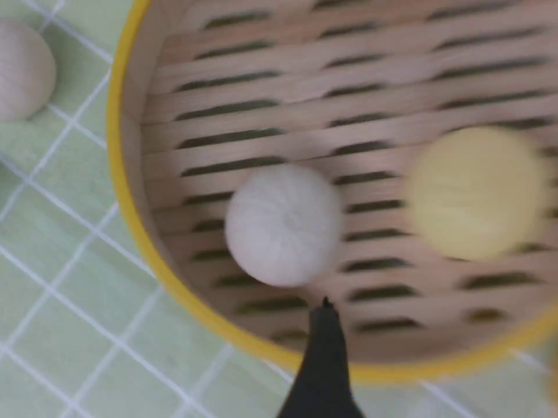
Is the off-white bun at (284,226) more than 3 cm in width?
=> Yes
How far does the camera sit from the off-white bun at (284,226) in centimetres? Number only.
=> 22.1
